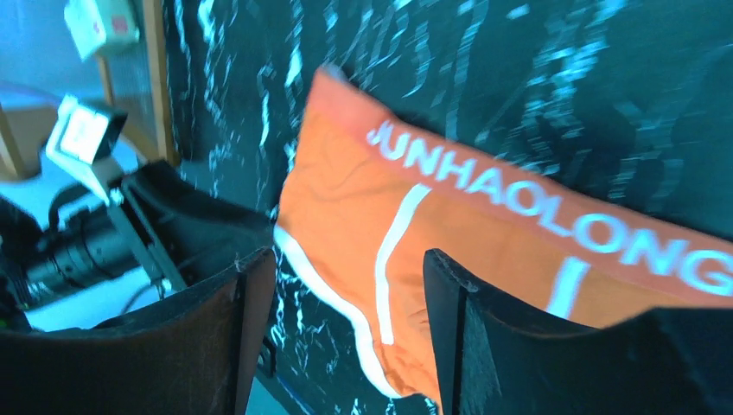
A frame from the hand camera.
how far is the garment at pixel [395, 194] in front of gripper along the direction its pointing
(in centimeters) approximately 8.0 centimeters
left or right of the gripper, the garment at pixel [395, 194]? right
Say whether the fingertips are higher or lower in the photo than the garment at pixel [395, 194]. lower
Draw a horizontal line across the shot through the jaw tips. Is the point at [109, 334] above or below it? below
